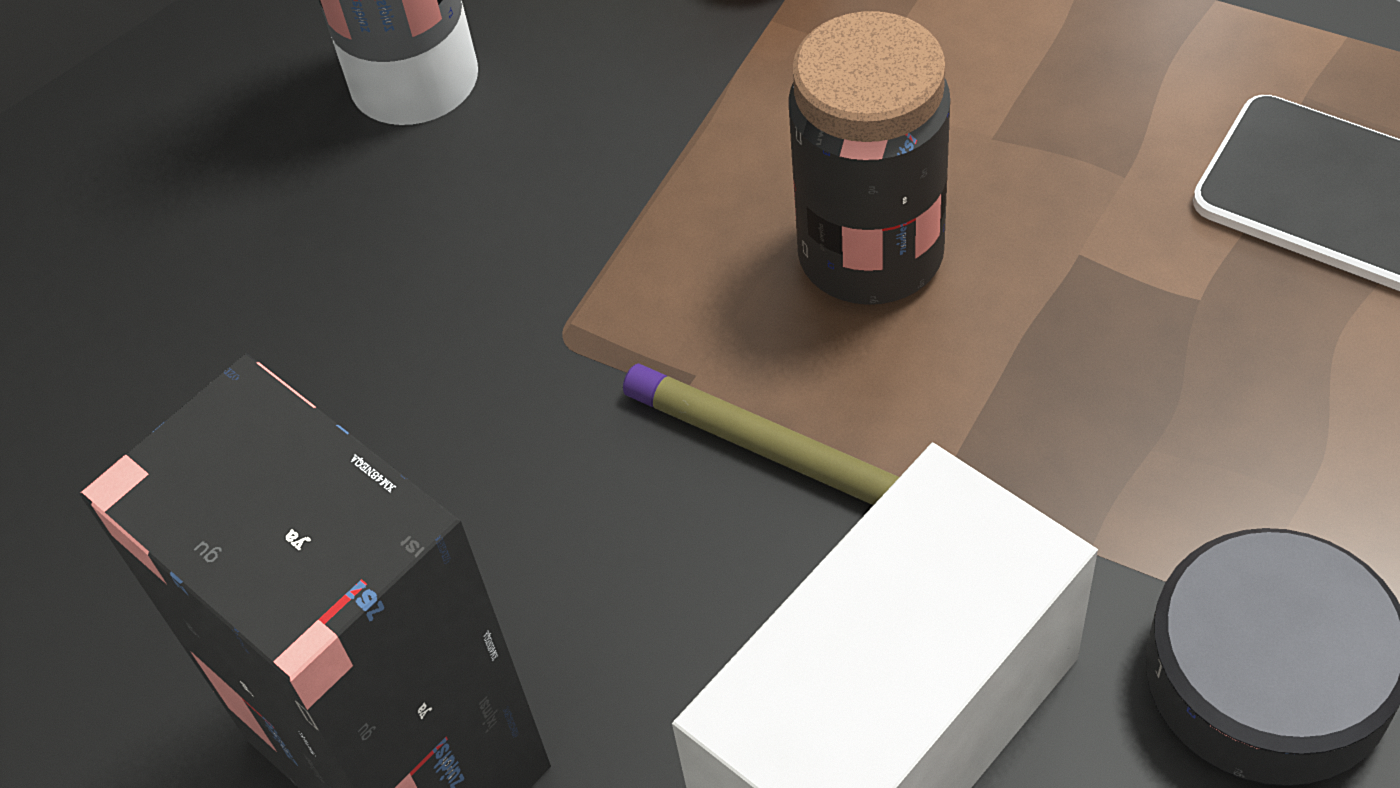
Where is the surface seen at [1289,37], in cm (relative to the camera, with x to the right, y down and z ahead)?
(26.2, -15.9, 83.0)

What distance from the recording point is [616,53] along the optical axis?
85.9cm

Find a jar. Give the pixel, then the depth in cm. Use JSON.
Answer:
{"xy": [870, 156], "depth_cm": 68.5}

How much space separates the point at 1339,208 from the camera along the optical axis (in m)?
0.763

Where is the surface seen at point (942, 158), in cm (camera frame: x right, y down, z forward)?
(9.2, -9.0, 70.9)

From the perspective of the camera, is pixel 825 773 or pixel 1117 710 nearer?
pixel 825 773

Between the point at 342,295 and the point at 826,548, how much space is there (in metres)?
0.240

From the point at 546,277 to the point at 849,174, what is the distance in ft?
0.511

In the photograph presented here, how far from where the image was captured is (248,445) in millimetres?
540

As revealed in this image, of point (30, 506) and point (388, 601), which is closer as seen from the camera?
point (388, 601)

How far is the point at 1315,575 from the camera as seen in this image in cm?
64.0

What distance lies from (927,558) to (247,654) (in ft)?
0.716

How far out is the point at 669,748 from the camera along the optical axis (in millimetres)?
661

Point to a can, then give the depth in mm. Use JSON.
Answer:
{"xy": [1276, 656], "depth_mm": 624}

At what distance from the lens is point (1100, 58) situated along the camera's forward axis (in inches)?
32.75

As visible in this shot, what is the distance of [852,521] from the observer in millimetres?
708

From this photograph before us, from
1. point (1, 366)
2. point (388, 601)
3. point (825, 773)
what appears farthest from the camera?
point (1, 366)

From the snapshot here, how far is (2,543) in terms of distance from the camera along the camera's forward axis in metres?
0.734

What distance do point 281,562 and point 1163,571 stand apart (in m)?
0.332
